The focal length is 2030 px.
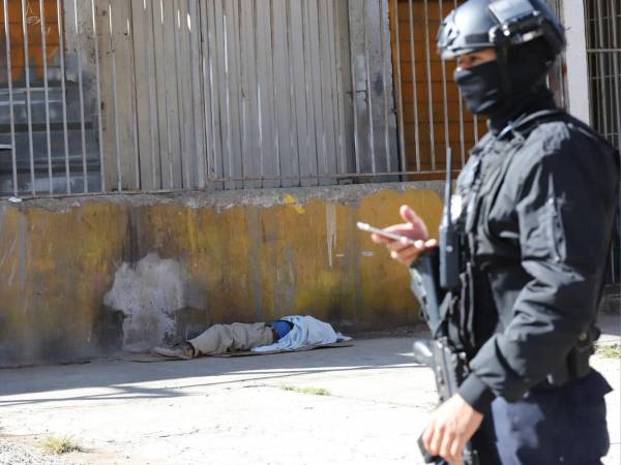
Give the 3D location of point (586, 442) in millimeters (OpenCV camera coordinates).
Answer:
(582, 445, 4281)

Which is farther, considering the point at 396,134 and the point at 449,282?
the point at 396,134

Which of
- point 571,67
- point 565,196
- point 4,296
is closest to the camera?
point 565,196

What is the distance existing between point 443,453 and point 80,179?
551 inches

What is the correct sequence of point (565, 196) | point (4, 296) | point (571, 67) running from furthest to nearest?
point (571, 67), point (4, 296), point (565, 196)

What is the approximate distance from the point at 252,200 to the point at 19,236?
2.37m

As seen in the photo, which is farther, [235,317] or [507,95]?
[235,317]

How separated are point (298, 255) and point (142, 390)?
468 cm

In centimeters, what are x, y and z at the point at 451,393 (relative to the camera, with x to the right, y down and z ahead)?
(30, 35, 437)

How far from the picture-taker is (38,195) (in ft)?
55.1

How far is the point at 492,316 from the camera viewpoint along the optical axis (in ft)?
14.5

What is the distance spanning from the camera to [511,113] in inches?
177

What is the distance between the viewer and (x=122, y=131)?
17920 millimetres

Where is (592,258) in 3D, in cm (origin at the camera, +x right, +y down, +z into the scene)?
(55, 5, 399)

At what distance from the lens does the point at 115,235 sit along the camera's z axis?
17226 mm

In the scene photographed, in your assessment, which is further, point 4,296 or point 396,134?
point 396,134

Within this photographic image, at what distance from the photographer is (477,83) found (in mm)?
4455

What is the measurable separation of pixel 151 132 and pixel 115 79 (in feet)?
2.15

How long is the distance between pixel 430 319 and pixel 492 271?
31 cm

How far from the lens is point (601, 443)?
4353 millimetres

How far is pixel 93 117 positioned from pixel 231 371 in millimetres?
3819

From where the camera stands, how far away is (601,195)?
13.4 ft

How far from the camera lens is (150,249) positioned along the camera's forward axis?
57.2 ft
